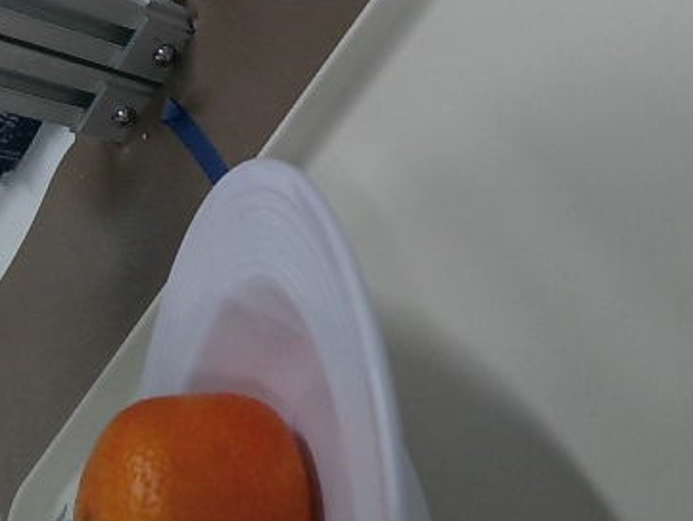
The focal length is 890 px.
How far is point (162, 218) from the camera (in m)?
0.358
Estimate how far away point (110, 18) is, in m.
0.345
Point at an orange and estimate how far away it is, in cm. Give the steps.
Position in the image: (196, 495)
Edges: (75, 507), (313, 507)
Size in pixels = 313 − 75 = 238 px
Actual size ≈ 5.1 cm
Distance from the camera = focal length × actual size / size in pixels = 890 × 5.1 / 238 = 19.1 cm
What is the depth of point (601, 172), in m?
0.226
